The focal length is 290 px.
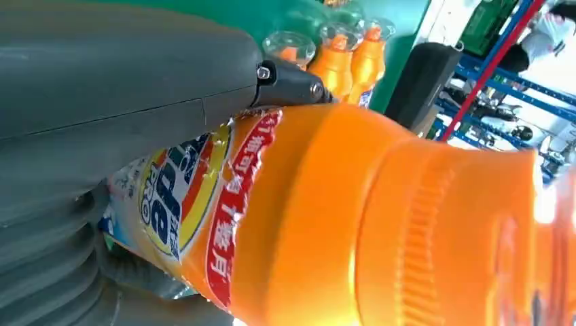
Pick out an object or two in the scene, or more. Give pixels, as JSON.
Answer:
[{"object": "labelled bottle", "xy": [381, 223]}]

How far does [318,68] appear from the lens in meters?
0.394

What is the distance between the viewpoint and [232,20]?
0.290 meters
